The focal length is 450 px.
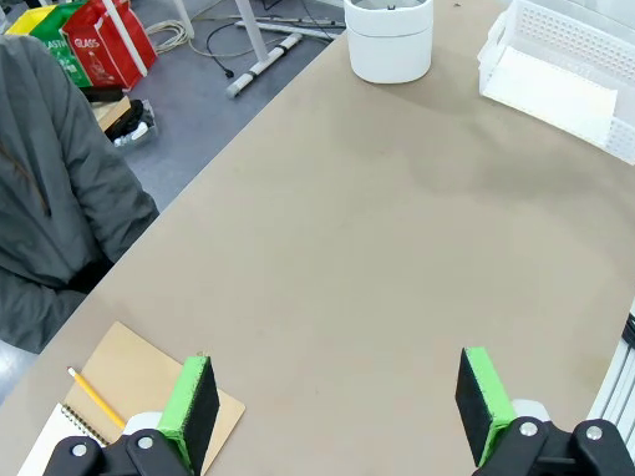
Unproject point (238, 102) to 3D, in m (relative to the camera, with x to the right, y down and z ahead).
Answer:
(-0.368, -0.627, 2.013)

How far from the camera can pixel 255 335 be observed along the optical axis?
507 mm

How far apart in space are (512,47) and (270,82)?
1530 mm

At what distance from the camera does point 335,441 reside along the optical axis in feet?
1.437

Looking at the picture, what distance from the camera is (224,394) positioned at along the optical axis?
0.476 metres

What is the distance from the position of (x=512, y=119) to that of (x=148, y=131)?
1.648 m

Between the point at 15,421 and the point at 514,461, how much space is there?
24.93 inches

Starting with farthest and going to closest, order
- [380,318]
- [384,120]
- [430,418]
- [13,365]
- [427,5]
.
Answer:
[13,365], [384,120], [427,5], [380,318], [430,418]

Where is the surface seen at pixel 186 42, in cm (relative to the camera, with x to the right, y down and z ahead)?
(-74.4, -110.0, 232.0)

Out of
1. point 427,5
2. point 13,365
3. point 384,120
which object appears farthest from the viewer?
point 13,365

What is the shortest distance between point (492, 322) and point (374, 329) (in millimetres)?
134

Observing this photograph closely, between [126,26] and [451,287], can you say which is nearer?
[451,287]

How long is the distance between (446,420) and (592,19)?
5.458 feet

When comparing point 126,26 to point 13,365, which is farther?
point 126,26

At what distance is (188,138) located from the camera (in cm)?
194.2

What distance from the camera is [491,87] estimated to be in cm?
61.2

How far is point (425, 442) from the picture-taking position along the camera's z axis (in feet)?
1.391

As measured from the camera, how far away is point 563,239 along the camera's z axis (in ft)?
1.670

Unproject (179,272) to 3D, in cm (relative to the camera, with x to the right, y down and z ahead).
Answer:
(-17.6, 4.5, 56.0)

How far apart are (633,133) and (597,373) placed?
1.059 feet

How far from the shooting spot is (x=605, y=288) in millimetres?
469

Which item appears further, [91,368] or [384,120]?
[384,120]

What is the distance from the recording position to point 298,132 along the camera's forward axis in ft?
2.122
